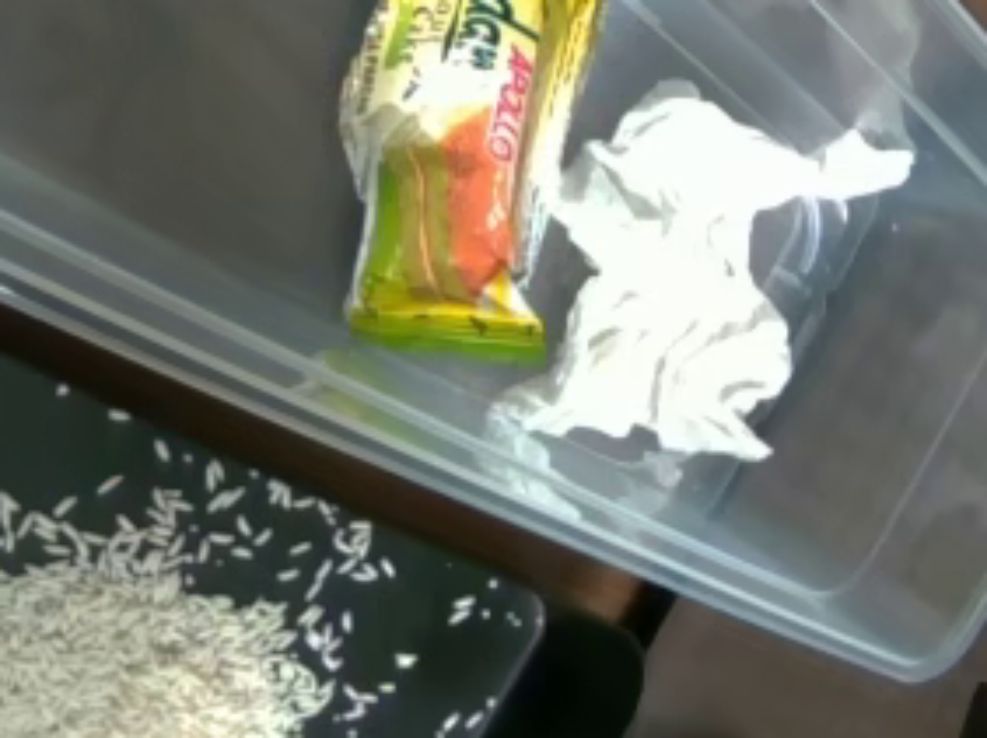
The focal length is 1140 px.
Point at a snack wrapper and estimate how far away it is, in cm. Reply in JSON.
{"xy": [470, 68], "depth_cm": 25.0}
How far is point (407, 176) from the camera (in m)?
0.261
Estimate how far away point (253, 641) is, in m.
0.313
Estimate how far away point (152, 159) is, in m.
0.264
